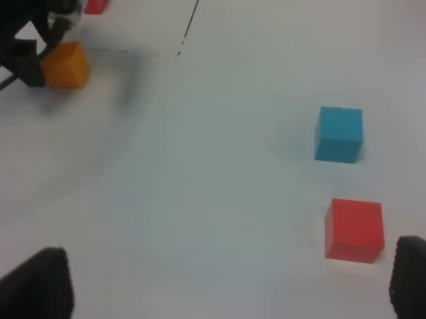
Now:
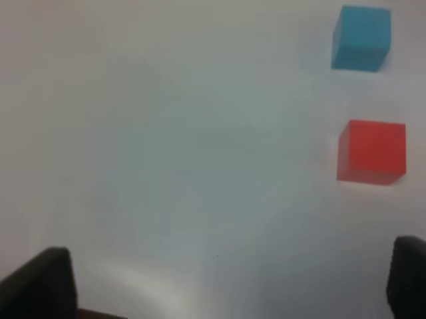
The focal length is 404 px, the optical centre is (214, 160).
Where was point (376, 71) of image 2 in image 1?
[353, 163]
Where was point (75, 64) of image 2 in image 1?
[88, 149]
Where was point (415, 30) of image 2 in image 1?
[386, 131]
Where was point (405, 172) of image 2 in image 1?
[383, 247]
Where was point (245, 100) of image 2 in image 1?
[239, 183]
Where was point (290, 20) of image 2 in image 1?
[277, 120]
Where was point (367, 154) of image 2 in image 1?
[348, 229]
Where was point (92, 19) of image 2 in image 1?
[107, 114]
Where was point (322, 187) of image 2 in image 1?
[310, 263]
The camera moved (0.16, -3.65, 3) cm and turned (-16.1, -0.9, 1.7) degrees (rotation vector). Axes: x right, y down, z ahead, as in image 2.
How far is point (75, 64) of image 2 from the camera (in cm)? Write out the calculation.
Same point in image 1: (88, 149)
Lens distortion: small
Corrected for the turn = (88, 149) rotated by (16.1, 0.9, -1.7) degrees = (87, 36)
Disparity in y = 36 - 64 = -28 px
Pixels from centre = 36 - 160 = -124 px
Depth = (focal length · move down - pixels from centre · move ahead) / disparity = (404 · (-3.65) - (-124) · 3) / (-28) = (-1474.6 - (-372)) / (-28) = -1102.6 / (-28) = 39.4 cm
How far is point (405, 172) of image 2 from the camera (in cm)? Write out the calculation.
Same point in image 1: (383, 247)
Lens distortion: small
Corrected for the turn = (383, 247) rotated by (16.1, 0.9, -1.7) degrees = (388, 127)
Disparity in y = 127 - 172 = -45 px
Pixels from centre = 127 - 160 = -33 px
Depth = (focal length · move down - pixels from centre · move ahead) / disparity = (404 · (-3.65) - (-33) · 3) / (-45) = (-1474.6 - (-99)) / (-45) = -1375.6 / (-45) = 30.6 cm
